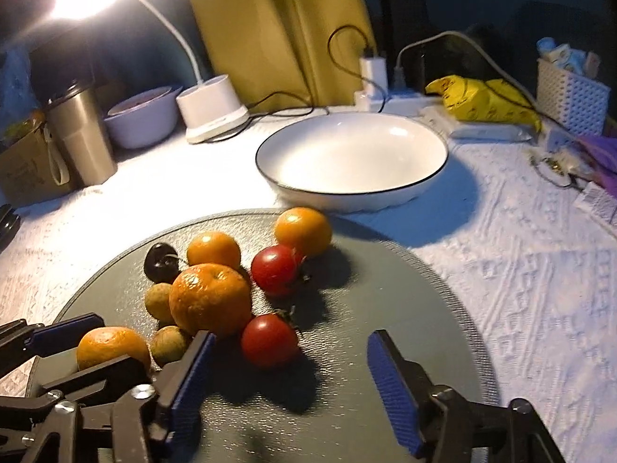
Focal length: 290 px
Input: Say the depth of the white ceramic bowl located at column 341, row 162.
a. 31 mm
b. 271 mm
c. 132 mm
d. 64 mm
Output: b
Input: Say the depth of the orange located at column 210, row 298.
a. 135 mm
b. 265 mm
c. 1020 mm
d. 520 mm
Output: a
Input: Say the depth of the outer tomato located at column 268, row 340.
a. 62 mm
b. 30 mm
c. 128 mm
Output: c
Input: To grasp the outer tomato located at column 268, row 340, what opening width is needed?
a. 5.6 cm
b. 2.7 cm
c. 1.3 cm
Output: b
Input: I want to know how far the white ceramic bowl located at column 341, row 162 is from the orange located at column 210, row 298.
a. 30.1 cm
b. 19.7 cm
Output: b
